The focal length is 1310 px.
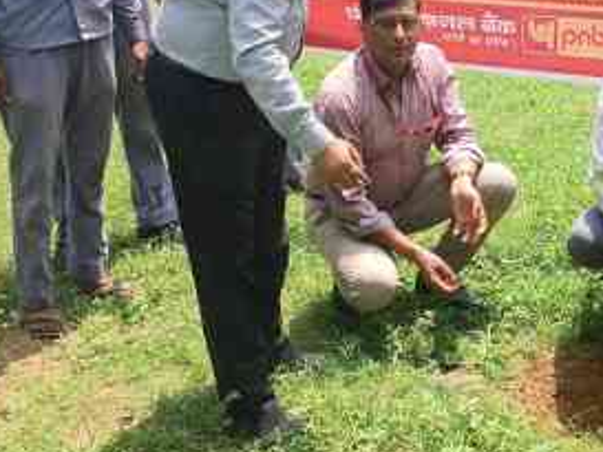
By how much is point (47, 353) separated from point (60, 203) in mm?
852

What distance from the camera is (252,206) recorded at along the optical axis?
12.3 ft

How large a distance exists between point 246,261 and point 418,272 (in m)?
1.13

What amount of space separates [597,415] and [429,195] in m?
1.04

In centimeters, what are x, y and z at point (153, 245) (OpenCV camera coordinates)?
(-61, 8, 561)

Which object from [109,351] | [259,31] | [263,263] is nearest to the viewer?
[259,31]

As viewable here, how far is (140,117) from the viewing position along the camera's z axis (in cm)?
550

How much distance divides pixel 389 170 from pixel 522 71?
87 centimetres

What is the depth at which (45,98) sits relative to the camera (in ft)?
15.4

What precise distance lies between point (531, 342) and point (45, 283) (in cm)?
179

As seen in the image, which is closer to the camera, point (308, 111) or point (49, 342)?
point (308, 111)

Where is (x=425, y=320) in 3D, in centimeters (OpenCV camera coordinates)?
(42, 32, 443)

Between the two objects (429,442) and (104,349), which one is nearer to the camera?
(429,442)

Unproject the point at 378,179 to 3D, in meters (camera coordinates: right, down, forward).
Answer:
(0.27, -0.16, 4.59)

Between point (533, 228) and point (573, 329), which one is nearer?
point (573, 329)

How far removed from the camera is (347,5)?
5.43 meters

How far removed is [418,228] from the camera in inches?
186

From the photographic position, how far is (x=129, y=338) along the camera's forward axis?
15.6 feet

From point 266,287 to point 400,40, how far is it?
97cm

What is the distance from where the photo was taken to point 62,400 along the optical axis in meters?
4.38

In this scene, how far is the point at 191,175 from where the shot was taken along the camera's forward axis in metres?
3.65

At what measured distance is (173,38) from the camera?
3.55 meters

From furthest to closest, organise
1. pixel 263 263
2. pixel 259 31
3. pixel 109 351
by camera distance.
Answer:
pixel 109 351 → pixel 263 263 → pixel 259 31
